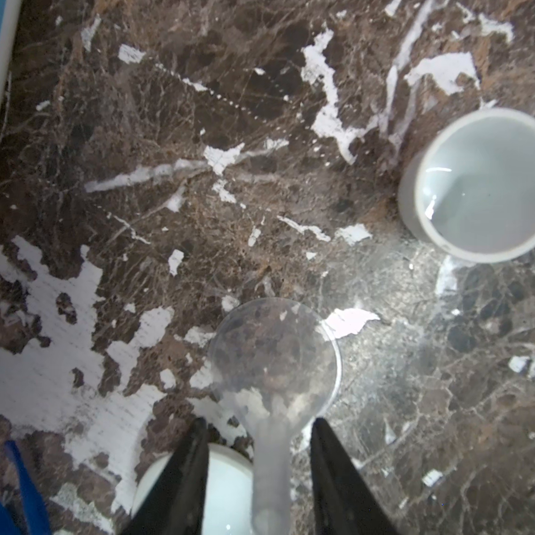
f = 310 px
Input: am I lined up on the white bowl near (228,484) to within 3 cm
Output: no
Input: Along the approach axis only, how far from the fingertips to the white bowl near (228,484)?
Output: Roughly 1.8 cm.
